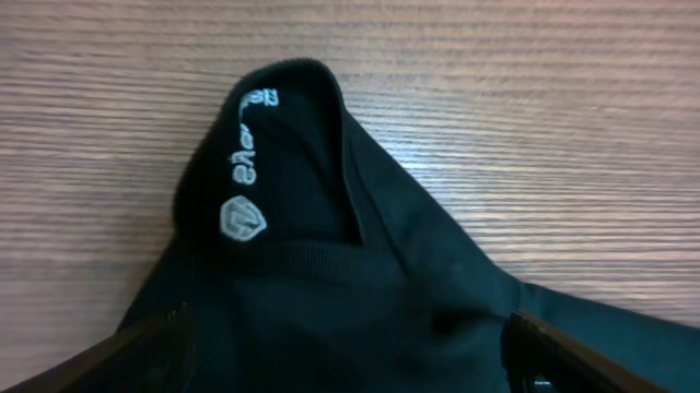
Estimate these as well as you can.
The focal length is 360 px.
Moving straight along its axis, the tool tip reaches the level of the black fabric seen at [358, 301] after 4.9cm.
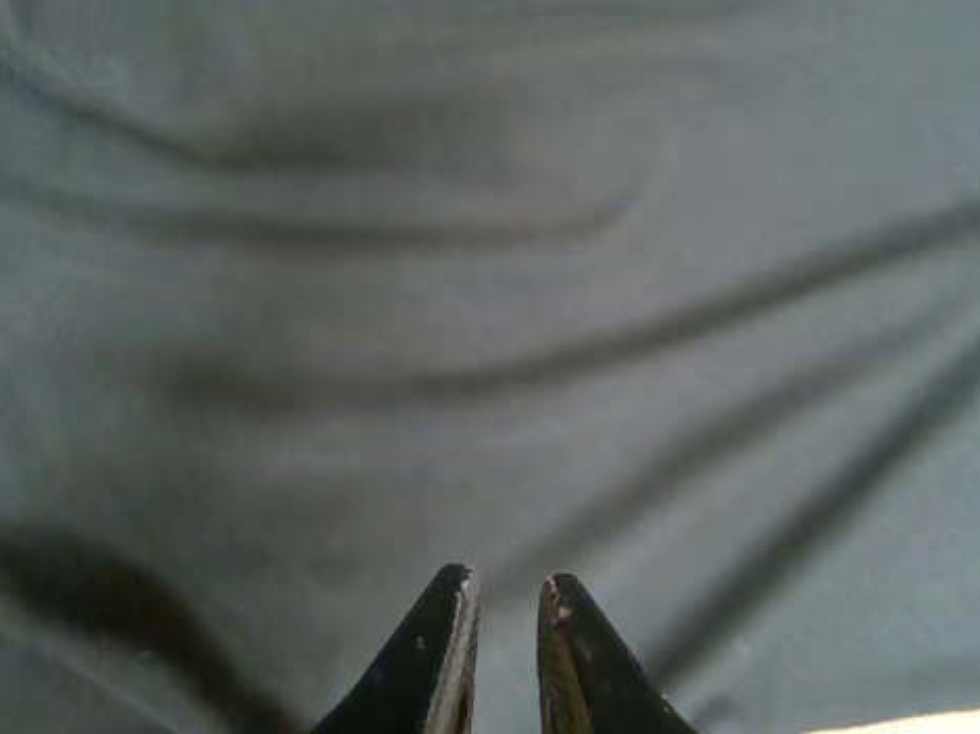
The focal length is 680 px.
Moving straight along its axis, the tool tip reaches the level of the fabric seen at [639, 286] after 12.9cm.
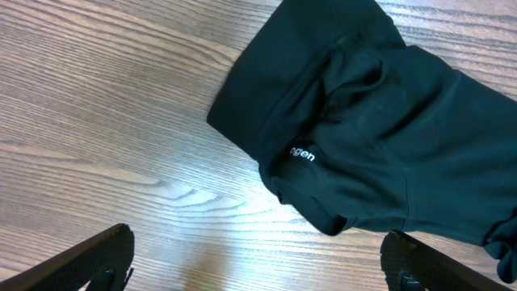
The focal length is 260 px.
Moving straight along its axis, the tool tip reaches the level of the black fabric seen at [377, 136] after 17.1cm.
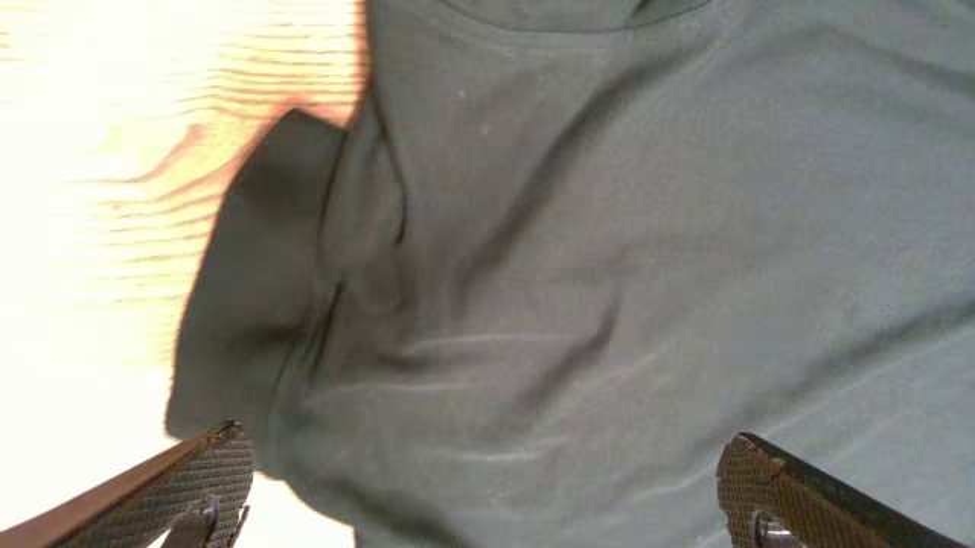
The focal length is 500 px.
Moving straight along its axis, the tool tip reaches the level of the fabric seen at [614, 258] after 17.4cm.
